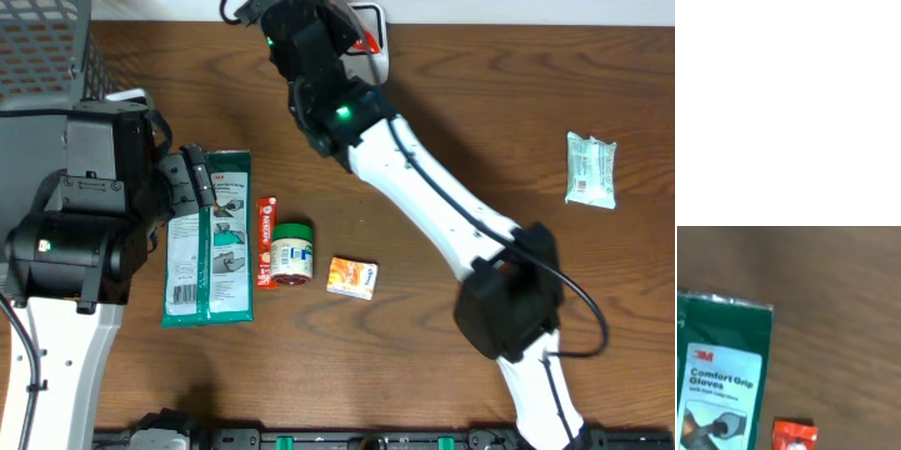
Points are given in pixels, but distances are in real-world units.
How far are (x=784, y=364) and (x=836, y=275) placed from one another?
0.09 metres

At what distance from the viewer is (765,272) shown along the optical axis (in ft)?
1.42

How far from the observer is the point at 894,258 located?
1.527ft

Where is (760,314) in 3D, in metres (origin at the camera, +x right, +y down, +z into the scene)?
(-0.025, -0.019, 0.416)

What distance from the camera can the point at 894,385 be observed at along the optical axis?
0.43m

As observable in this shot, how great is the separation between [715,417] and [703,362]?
44mm

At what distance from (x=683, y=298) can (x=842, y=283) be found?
0.14 meters

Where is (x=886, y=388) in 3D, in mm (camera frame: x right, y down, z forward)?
(77, 42, 424)

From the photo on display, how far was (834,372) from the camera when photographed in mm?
418

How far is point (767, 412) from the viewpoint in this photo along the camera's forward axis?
39.3cm

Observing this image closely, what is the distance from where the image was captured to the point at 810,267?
1.452ft

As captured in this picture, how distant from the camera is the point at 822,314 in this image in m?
0.43

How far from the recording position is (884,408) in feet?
1.37

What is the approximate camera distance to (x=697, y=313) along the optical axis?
0.40m

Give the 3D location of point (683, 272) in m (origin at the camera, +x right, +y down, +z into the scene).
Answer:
(-0.089, -0.055, 0.413)
